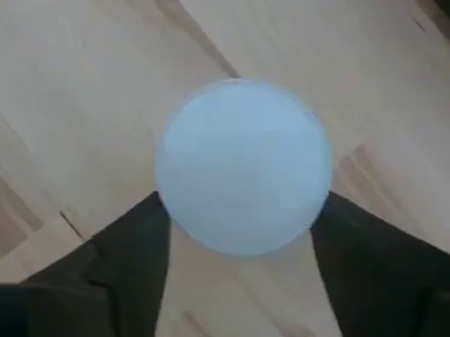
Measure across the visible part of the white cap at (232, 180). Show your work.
True size ≈ 4.1 cm
Endpoints: (186, 230), (302, 105)
Size in pixels = √((302 − 186)² + (230 − 105)²) = 171 px
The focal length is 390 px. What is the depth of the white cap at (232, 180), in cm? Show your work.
Distance = focal length × true size / size in pixels = 390 × 4.1 / 171 = 9.4 cm
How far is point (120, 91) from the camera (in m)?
0.17
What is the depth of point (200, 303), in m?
0.16
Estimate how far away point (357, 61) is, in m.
0.18
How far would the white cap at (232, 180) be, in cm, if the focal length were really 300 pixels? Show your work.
Distance = focal length × true size / size in pixels = 300 × 4.1 / 171 = 7.2 cm
